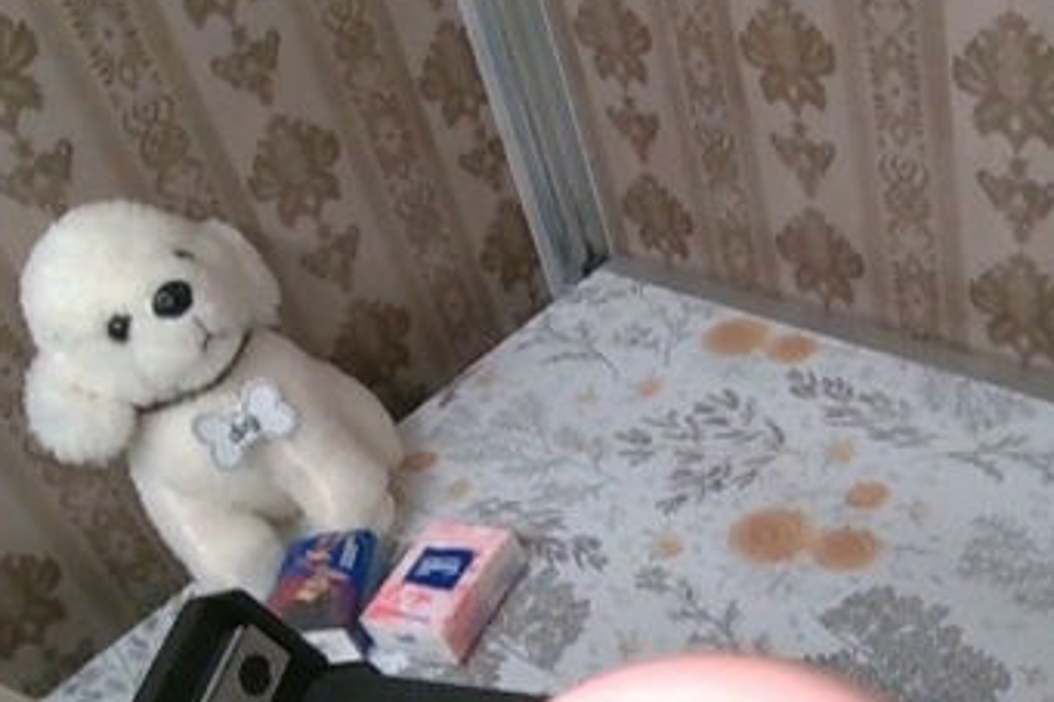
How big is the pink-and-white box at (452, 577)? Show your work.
Real size: about 7.5 cm
Edge pixels: (405, 650), (484, 528)
Size in pixels = sqrt((484 - 405)^2 + (650 - 528)^2) = 145 px
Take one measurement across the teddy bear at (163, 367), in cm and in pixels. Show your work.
Real size: about 21.2 cm
Edge pixels: (49, 226), (298, 534)
Size in pixels = sqrt((298 - 49)^2 + (534 - 226)^2) = 396 px
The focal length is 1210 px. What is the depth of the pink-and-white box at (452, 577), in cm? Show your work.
Distance = focal length * real size / size in pixels = 1210 * 7.5 / 145 = 62.6 cm
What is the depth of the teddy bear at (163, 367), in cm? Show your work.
Distance = focal length * real size / size in pixels = 1210 * 21.2 / 396 = 64.8 cm
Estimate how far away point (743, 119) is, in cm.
74.6
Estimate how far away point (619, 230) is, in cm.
90.6
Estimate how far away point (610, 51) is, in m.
0.80
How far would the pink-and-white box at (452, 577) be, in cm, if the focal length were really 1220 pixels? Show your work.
Distance = focal length * real size / size in pixels = 1220 * 7.5 / 145 = 63.1 cm
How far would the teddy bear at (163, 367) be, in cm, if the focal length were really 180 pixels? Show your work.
Distance = focal length * real size / size in pixels = 180 * 21.2 / 396 = 9.6 cm
